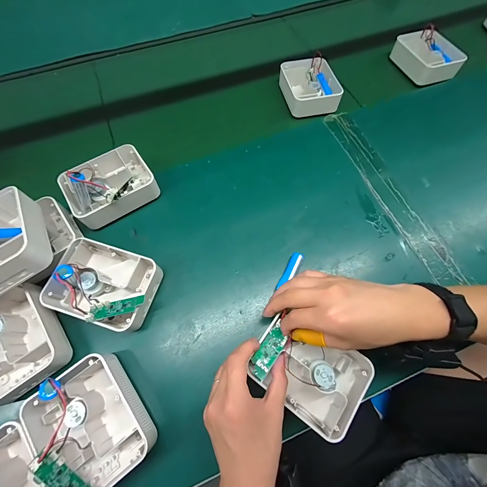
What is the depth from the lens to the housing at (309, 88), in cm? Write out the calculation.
Opposite edges: (279, 87), (342, 87)
Actual size parallel to the image plane ~ 13.0 cm
Apparent size = 342 - 279 = 63 px
Focal length ~ 250 px
Distance from the camera = focal length * actual size / apparent size = 250 * 13.0 / 63 = 51.6 cm
